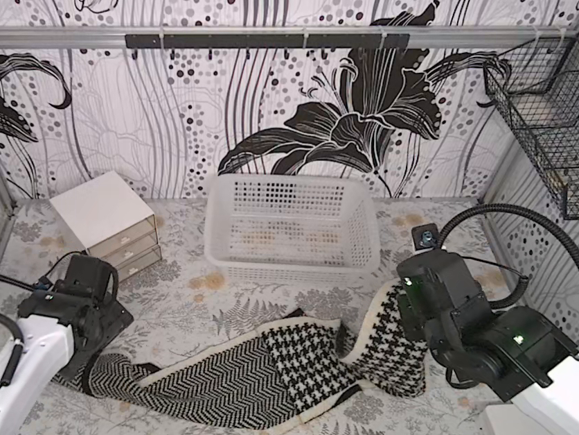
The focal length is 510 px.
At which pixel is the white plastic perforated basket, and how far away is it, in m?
(262, 229), 1.172 m
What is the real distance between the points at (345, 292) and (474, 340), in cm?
57.3
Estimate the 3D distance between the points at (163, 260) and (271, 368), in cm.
34.4
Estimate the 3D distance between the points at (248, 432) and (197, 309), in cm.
27.4
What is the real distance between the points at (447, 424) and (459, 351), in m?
0.457
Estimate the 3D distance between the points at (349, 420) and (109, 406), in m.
0.428
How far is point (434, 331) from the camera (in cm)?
55.0
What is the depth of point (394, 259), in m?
1.119
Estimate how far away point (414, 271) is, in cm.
54.2
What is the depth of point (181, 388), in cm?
91.9
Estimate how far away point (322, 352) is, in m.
0.949
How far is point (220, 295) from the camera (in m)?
1.068
